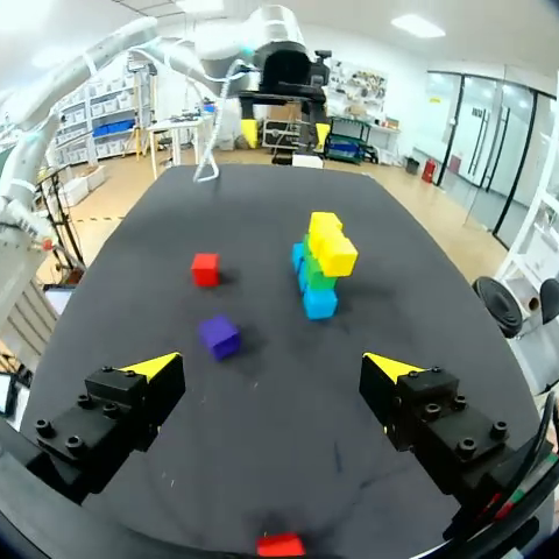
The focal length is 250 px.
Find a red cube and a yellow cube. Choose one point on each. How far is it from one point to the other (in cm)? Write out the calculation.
Red cube: at (205, 267), depth ≈ 29.7 cm
Yellow cube: at (337, 256), depth ≈ 24.7 cm
Gap in the image plane ≈ 15.2 cm
Depth gap = 29.7 − 24.7 = 5.0 cm
Straight-line distance = √(gap in the image plane² + depth gap²) = √(15.2² + 5.0²) = 16.0 cm
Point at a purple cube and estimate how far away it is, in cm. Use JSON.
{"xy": [218, 332], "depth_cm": 22.6}
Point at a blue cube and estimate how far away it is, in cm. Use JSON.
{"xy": [322, 303], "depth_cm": 27.4}
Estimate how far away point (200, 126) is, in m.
1.92
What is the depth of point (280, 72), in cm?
27.2
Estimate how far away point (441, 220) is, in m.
2.52
